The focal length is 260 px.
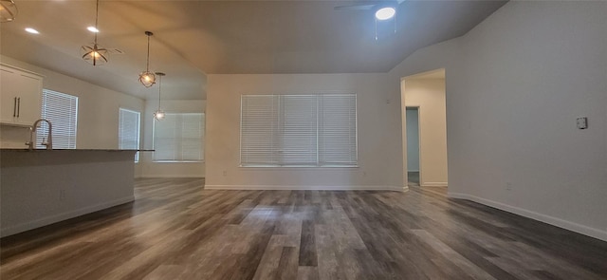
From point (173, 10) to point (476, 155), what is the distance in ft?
17.0

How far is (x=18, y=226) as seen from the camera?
8.95 feet

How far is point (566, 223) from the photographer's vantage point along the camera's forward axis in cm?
283

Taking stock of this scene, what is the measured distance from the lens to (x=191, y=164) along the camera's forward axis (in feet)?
29.0

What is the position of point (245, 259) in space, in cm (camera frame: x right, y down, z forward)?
(-46, 95, 204)

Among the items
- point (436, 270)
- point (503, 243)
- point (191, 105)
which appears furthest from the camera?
point (191, 105)

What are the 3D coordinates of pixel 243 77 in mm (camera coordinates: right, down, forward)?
(-1475, -1534, 6277)

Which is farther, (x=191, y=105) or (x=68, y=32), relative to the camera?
(x=191, y=105)

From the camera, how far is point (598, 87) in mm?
2514

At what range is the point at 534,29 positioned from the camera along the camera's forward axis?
10.6 feet

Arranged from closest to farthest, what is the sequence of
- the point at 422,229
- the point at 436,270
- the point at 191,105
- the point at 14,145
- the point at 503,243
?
the point at 436,270, the point at 503,243, the point at 422,229, the point at 14,145, the point at 191,105

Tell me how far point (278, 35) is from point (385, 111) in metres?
3.17

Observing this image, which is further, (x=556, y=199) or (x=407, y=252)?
(x=556, y=199)

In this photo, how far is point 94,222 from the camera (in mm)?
3164

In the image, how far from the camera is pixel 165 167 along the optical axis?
8.81 m

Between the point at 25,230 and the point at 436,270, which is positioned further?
the point at 25,230

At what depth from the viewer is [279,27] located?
13.0ft

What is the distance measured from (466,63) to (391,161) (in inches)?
98.7

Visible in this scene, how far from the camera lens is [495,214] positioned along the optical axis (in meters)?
3.48

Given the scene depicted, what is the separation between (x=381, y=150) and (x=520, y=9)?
3.47 m

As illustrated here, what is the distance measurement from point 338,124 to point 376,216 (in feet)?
10.2

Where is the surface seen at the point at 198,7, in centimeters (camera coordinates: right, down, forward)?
(-141, -179, 345)

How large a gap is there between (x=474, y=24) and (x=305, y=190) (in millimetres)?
4462
